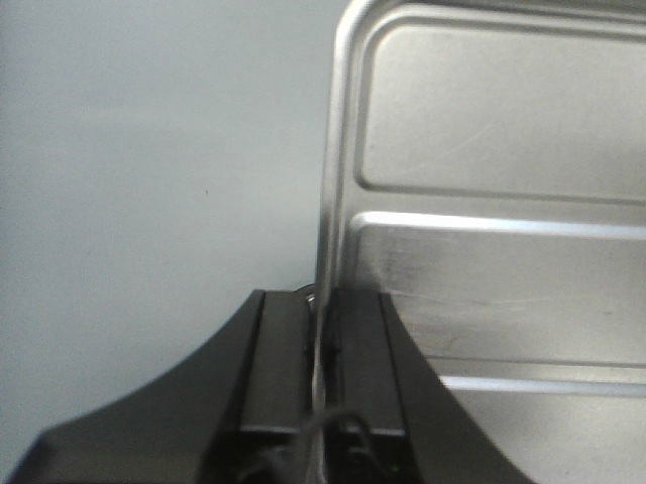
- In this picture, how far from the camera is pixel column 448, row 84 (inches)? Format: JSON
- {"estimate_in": 4.5}
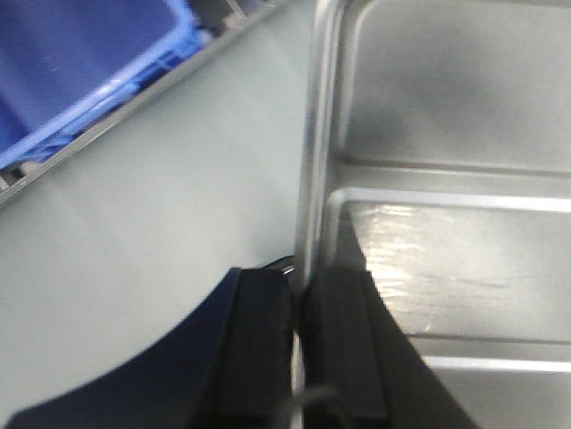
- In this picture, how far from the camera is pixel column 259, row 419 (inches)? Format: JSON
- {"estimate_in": 2.8}
